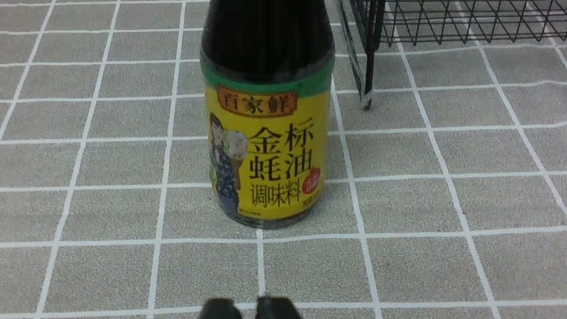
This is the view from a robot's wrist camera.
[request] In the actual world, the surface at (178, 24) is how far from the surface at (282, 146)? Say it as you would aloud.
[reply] Twenty-one centimetres
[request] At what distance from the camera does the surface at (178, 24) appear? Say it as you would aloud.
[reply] Forty-six centimetres
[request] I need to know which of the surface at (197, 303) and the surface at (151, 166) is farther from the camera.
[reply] The surface at (151, 166)
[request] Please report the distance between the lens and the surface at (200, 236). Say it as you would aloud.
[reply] Thirty-one centimetres
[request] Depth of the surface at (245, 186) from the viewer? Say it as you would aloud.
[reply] Thirty centimetres
